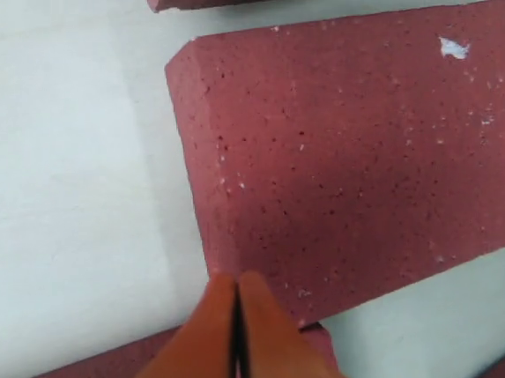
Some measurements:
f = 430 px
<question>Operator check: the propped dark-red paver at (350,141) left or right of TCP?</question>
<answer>Right!</answer>
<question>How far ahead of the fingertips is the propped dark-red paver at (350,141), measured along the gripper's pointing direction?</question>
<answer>About 7.3 centimetres along the axis.</answer>
